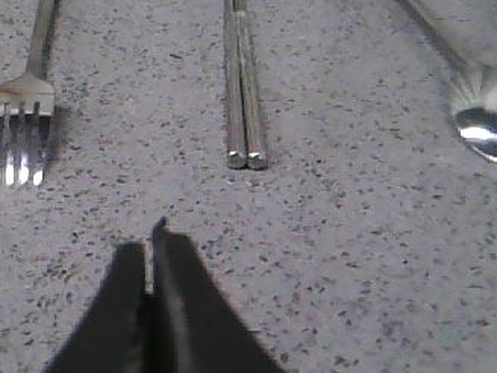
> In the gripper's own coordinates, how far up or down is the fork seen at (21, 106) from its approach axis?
3.4 cm down
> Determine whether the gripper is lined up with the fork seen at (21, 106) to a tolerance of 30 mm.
nope
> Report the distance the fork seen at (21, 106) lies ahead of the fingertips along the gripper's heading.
16.3 cm
